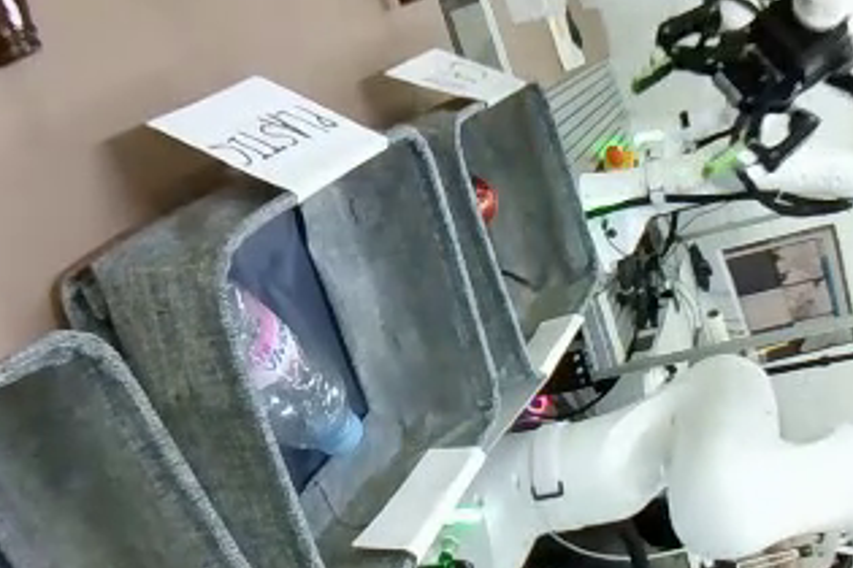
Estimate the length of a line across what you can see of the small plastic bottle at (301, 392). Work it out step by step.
True size ≈ 11.7 cm
Opposite edges: (257, 298), (330, 455)
Size in pixels = √((330 - 257)² + (455 - 298)²) = 173 px
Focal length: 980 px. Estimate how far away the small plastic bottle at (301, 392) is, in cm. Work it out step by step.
Depth = focal length × true size / size in pixels = 980 × 11.7 / 173 = 66.3 cm
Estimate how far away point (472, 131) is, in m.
0.94
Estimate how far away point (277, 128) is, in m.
0.53
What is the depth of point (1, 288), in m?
0.43
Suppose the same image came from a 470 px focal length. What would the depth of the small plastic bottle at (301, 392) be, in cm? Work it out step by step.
Depth = focal length × true size / size in pixels = 470 × 11.7 / 173 = 31.8 cm
